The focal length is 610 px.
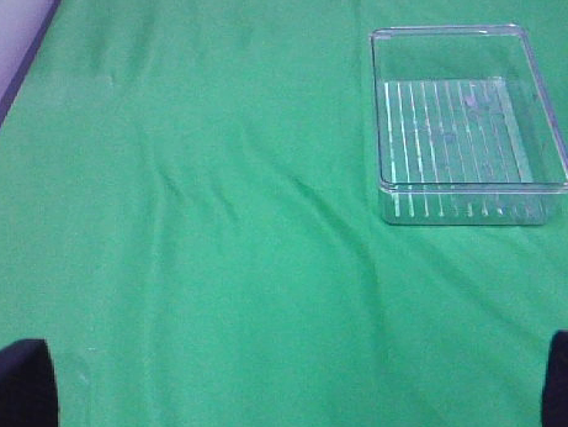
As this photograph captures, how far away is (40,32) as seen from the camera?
0.65 meters

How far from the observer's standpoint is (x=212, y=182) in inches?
19.54

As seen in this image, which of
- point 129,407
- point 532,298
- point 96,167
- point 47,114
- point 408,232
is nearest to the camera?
point 129,407

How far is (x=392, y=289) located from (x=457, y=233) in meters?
0.07

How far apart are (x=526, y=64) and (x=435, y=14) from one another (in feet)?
0.52

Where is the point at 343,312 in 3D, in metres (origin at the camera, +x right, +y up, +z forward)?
(0.040, -0.067, 0.411)

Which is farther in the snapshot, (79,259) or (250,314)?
(79,259)

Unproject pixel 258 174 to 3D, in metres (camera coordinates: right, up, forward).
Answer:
(-0.021, 0.032, 0.499)

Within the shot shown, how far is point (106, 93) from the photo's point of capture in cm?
57.5

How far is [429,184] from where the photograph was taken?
0.43m

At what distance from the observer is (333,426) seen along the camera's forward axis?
1.189 ft

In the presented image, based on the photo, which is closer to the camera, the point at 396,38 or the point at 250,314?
the point at 250,314

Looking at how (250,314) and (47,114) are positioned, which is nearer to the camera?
(250,314)

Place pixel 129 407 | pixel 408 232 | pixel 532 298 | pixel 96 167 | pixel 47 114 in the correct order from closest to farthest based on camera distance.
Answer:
pixel 129 407 → pixel 532 298 → pixel 408 232 → pixel 96 167 → pixel 47 114

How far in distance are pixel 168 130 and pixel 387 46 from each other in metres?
0.21

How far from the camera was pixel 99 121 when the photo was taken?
0.55 metres

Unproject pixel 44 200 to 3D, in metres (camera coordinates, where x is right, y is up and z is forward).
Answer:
(-0.190, 0.010, 0.492)

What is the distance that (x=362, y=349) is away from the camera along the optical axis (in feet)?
1.29

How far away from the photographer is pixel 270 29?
0.63 meters

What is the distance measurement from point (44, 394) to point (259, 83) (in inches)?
19.12

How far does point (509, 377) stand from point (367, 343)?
0.292 feet

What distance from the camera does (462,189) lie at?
16.78 inches

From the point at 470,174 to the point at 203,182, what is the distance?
0.21m
